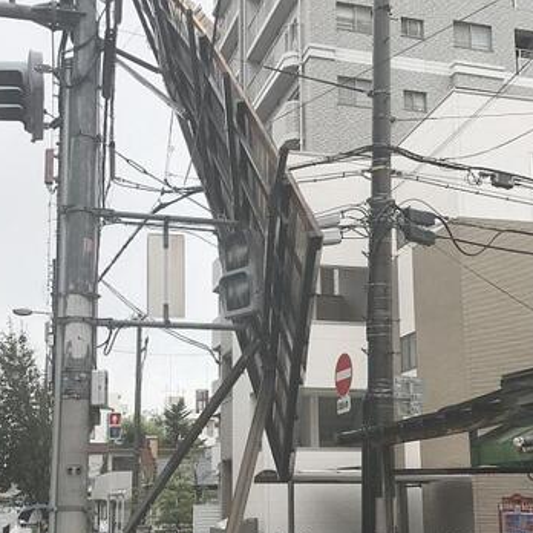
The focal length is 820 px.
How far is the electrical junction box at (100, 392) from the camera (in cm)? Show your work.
Opposite edges: (100, 369), (98, 410)
Real size ~ 34.1 cm
Apparent size = sqrt((100 - 98)**2 + (410 - 369)**2) = 41 px
Distance = focal length * real size / apparent size = 820 * 34.1 / 41 = 682.0 cm
